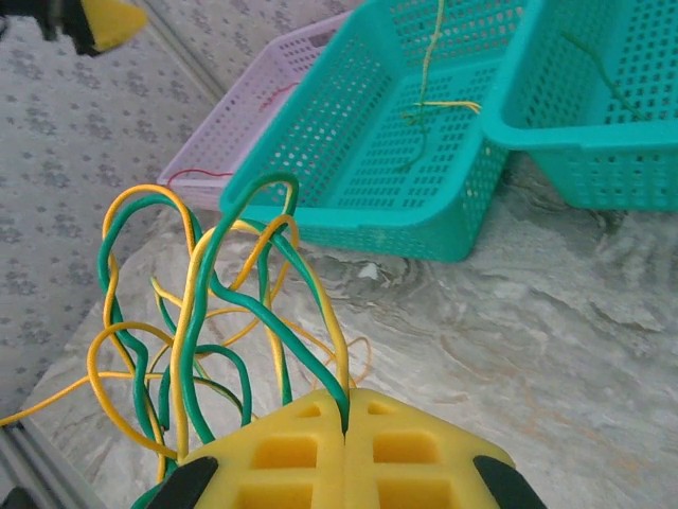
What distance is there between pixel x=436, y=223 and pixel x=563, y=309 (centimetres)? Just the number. 10.4
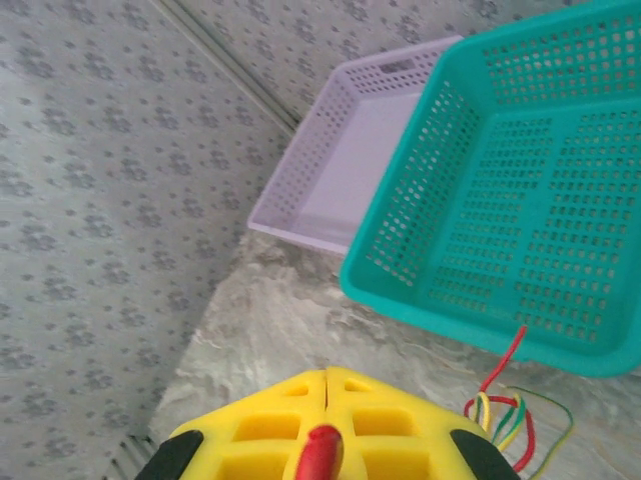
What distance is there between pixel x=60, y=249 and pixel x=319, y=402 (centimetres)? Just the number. 69.0
